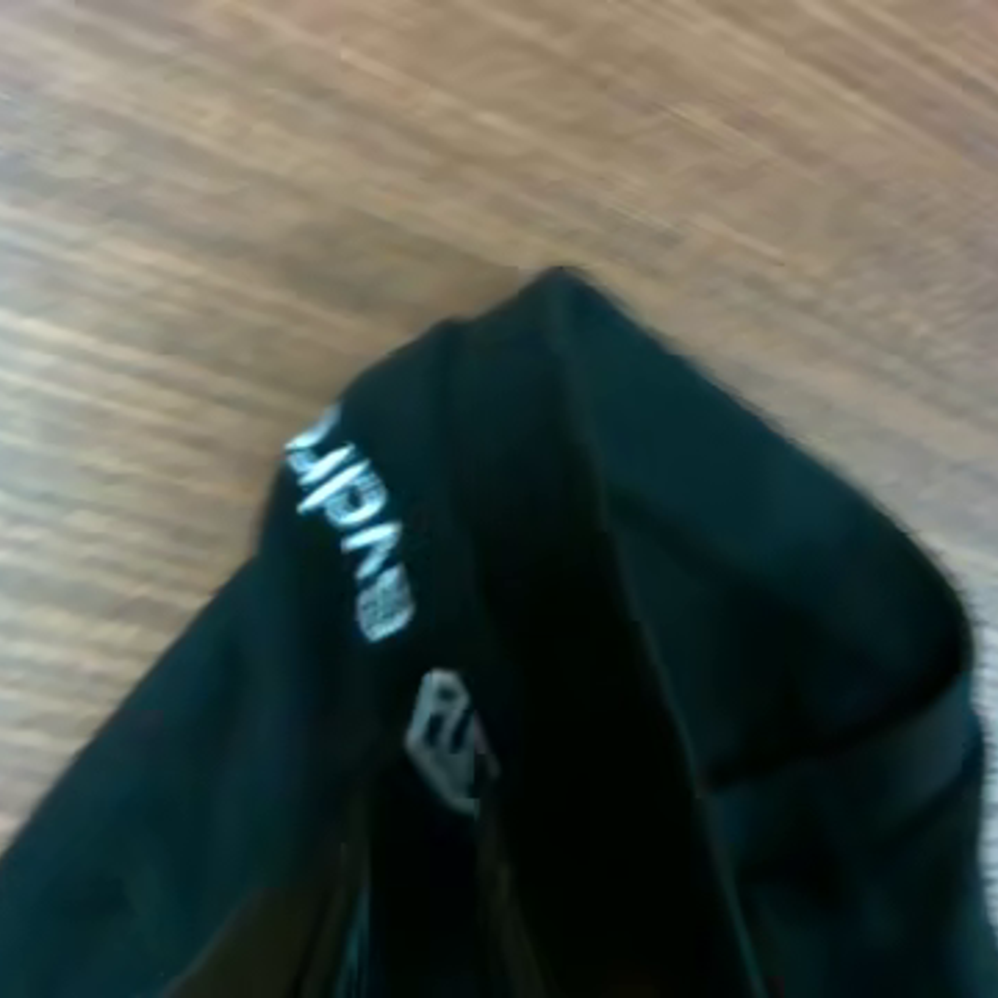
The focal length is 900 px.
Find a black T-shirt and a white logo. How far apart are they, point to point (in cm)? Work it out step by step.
Black T-shirt: pixel (550, 528), depth ≈ 13.1 cm
White logo: pixel (339, 483), depth ≈ 12.1 cm
Difference in the image plane ≈ 3.0 cm
Depth difference = 13.1 − 12.1 = 1.0 cm
Total distance = √(difference in the image plane² + depth difference²) = √(3.0² + 1.0²) = 3.2 cm
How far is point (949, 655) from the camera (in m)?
0.152
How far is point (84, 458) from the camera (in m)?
0.113
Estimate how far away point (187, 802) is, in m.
0.114
